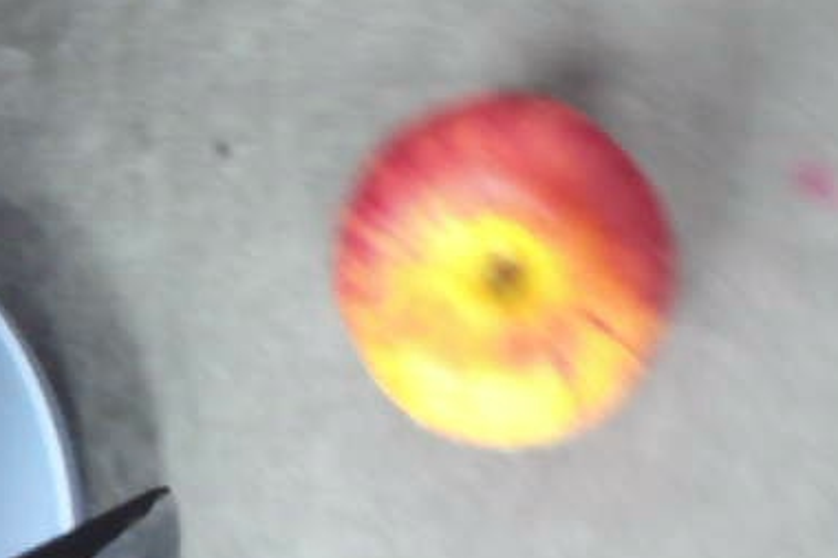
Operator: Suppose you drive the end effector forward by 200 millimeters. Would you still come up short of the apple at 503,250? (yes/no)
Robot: no
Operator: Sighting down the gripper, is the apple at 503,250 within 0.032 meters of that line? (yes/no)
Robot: yes
